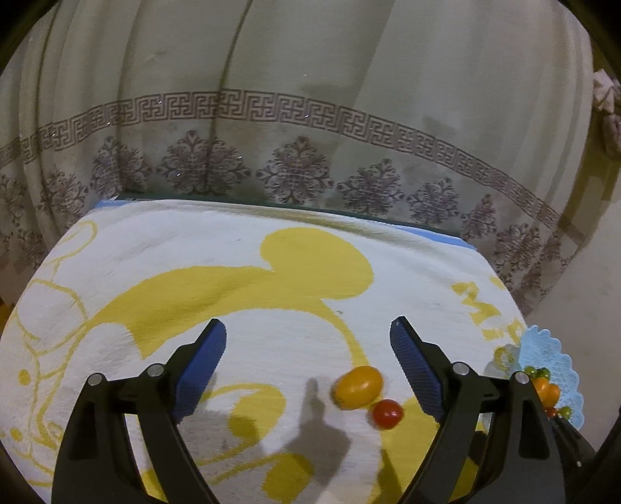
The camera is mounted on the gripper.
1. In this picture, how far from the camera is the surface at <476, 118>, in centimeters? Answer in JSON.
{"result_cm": 32.6}
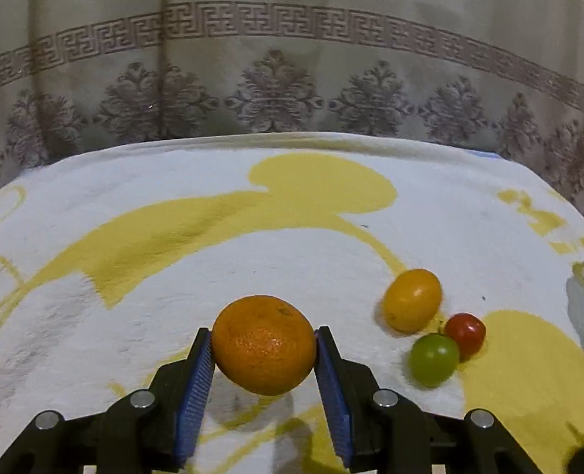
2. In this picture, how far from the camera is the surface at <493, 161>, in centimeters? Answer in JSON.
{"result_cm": 41.1}
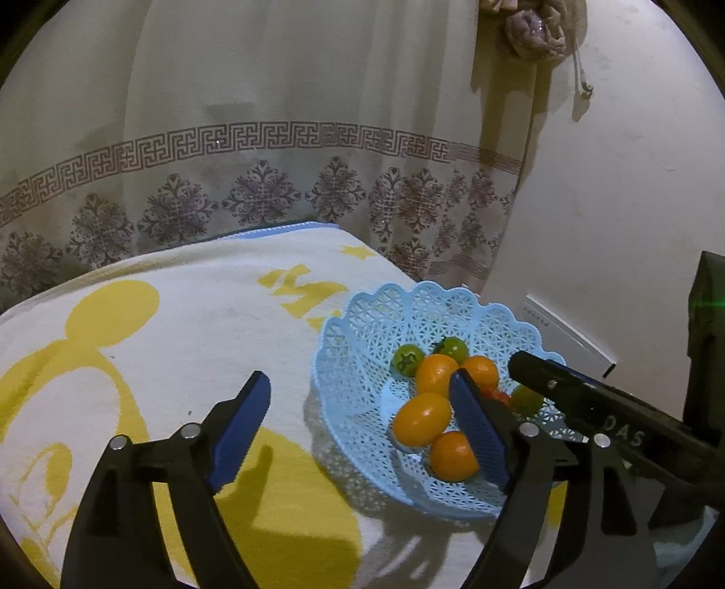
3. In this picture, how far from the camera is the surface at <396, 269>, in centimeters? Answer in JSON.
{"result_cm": 38.3}
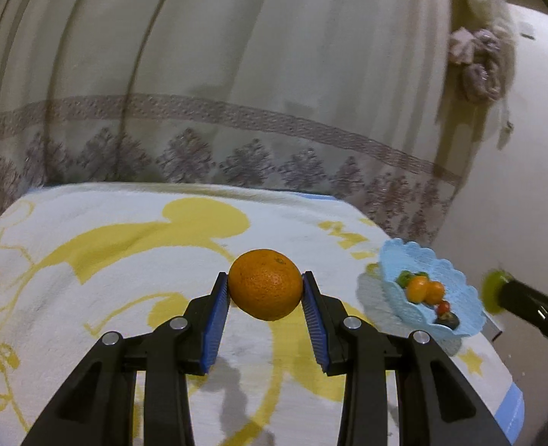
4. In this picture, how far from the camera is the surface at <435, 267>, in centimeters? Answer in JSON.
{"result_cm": 35.6}
